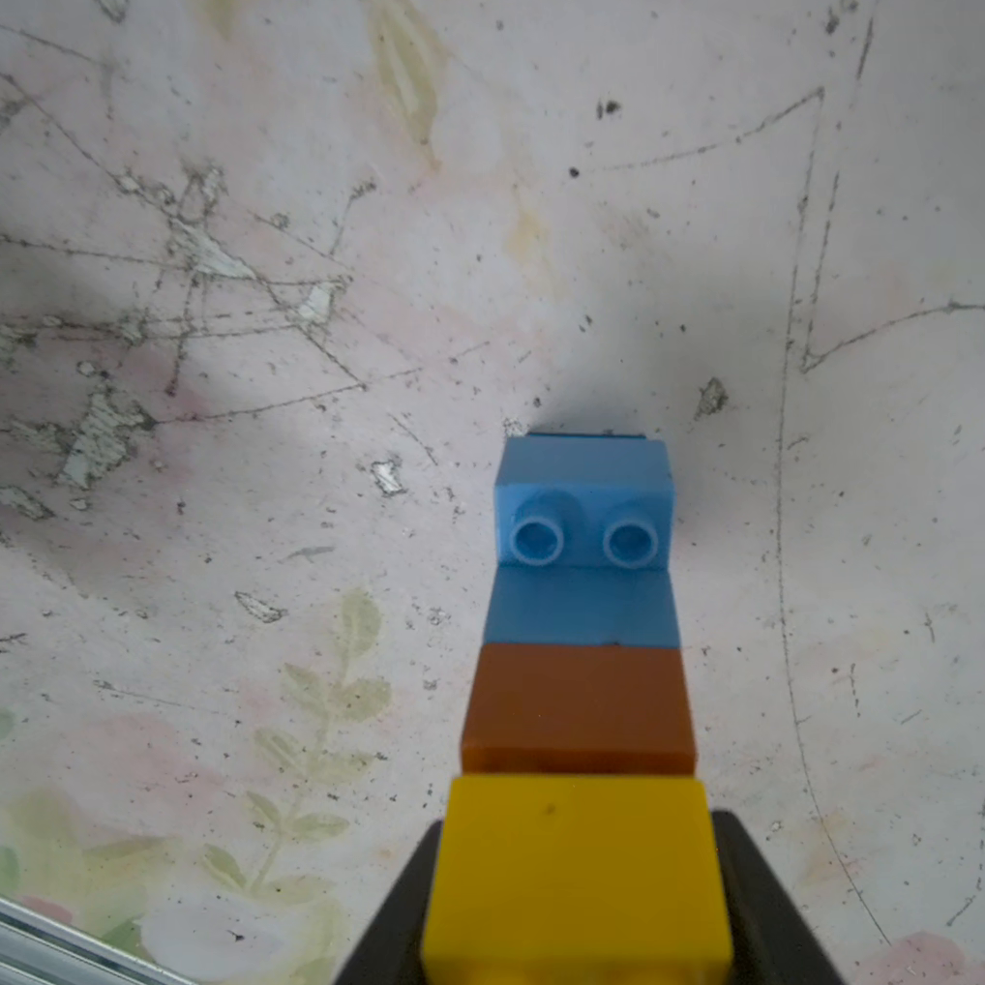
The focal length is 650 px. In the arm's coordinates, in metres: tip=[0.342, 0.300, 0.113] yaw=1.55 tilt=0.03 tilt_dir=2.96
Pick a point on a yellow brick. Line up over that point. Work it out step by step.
Yellow brick: pixel (577, 884)
Going straight down, the gripper lands at: (579, 526)
Gap right in the picture: about 0.000 m
Gap up in the picture: about 0.017 m, after correcting for the viewing angle (in raw pixels, the point is below the landing spot)
Picture right, in the arm's axes = (cos(yaw), sin(yaw)) = (cos(1.55), sin(1.55)) = (0.021, 1.000)
Picture up, in the arm's axes = (-sin(yaw), cos(yaw)) = (-1.000, 0.021)
Move = gap right * picture right + gap up * picture up = 0.000 * (0.021, 1.000) + 0.017 * (-1.000, 0.021) = (-0.017, 0.000) m
Goal = tip + move = (0.342, 0.300) + (-0.017, 0.000) = (0.325, 0.300) m
Distance to move = sqrt((-0.017)^2 + 0.000^2) = 0.017 m
Lined up before moving (within 0.02 m)? 0.017 < 0.02, so yes
